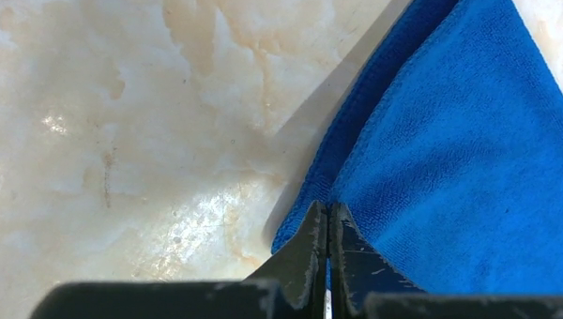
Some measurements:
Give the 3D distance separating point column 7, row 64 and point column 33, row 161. Roughly 30 mm.
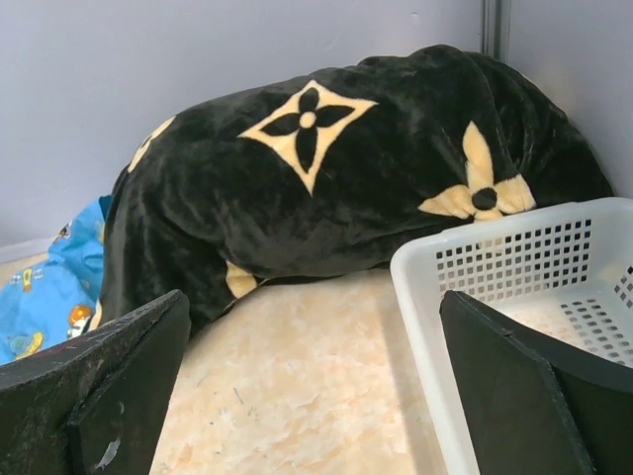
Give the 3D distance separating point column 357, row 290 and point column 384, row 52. Roughly 371 mm.
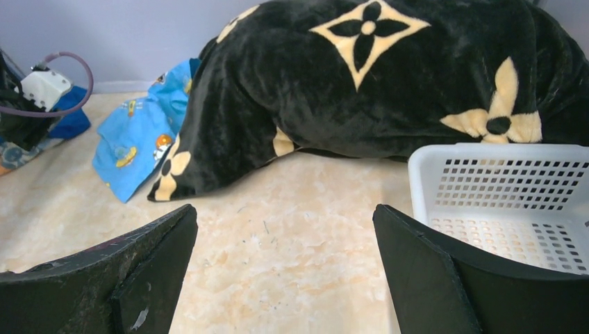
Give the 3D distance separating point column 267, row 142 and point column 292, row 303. Roughly 243 mm.
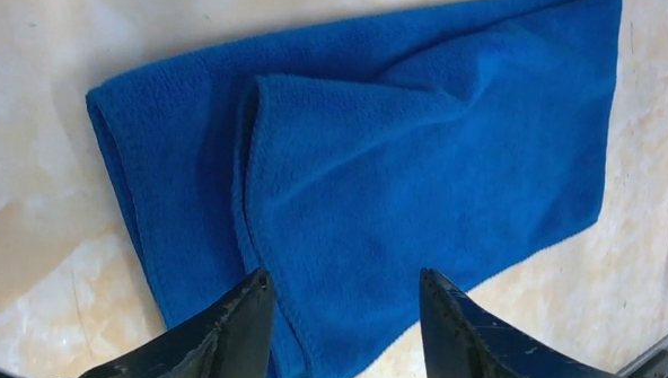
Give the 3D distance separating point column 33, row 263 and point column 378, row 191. Roughly 138 mm.
